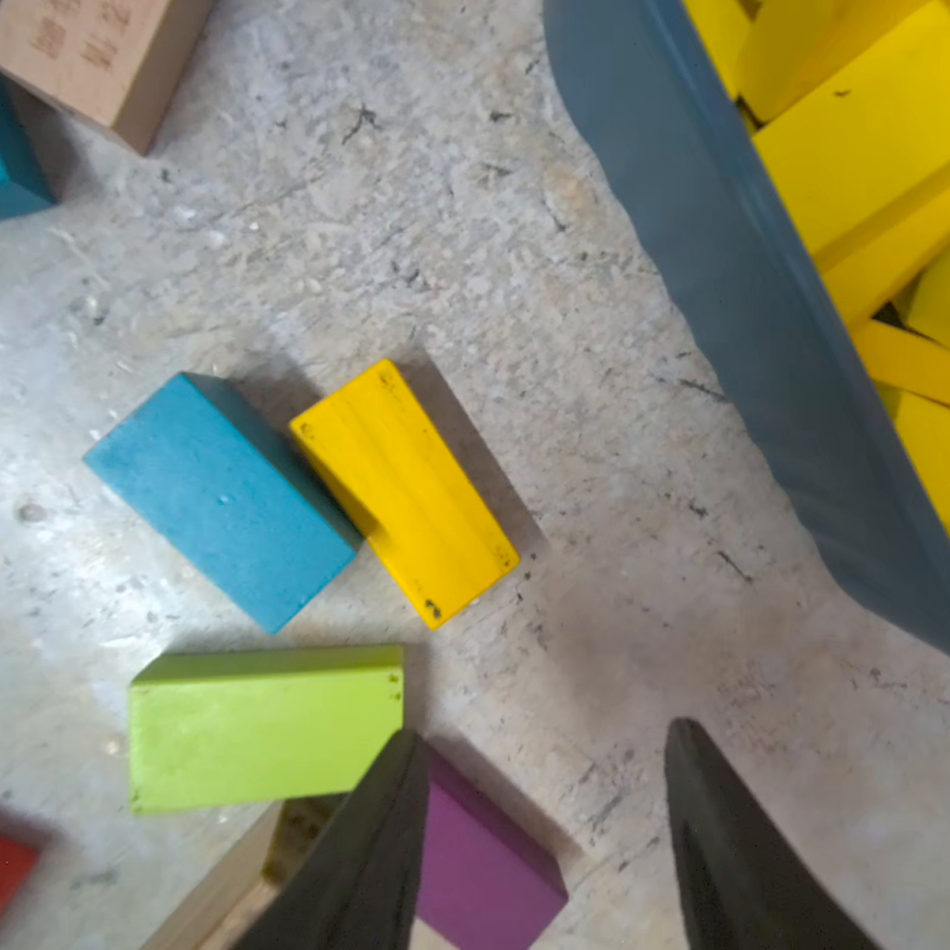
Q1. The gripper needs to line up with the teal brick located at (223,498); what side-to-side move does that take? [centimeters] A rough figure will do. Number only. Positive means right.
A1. -7

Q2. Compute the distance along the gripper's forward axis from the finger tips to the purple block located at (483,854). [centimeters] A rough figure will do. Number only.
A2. 2

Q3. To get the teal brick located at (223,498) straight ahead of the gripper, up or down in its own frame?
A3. up

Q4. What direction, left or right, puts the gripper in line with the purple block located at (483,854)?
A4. left

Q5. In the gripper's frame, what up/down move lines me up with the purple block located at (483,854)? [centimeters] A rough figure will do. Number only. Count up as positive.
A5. -6

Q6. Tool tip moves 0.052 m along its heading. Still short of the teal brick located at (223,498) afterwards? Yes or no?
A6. no

